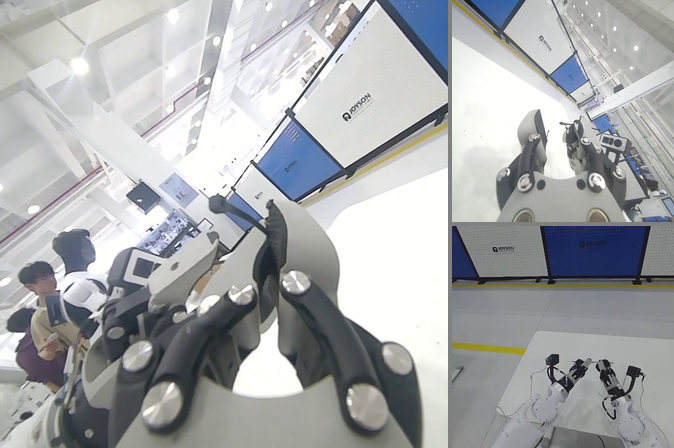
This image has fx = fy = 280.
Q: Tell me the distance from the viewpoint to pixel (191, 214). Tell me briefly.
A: Along the camera's viewing axis, pixel (191, 214) is 5.08 meters out.
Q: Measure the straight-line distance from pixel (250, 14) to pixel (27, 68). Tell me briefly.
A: The Euclidean distance from pixel (250, 14) to pixel (27, 68) measures 4.95 meters.
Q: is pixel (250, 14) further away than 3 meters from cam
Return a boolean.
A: true
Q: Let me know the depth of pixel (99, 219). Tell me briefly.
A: Pixel (99, 219) appears at a camera distance of 7.23 meters.
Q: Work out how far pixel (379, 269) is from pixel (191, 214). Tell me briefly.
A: The segment joining pixel (379, 269) and pixel (191, 214) has a length of 4.80 meters.
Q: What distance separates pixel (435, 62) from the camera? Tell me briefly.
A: The range from the camera to pixel (435, 62) is 1.68 meters.
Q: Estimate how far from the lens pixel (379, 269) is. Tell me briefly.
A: The distance from the camera to pixel (379, 269) is 0.35 meters.
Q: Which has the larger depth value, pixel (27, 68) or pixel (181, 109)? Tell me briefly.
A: From the camera's viewpoint, the farther of pixel (27, 68) and pixel (181, 109) is pixel (181, 109).
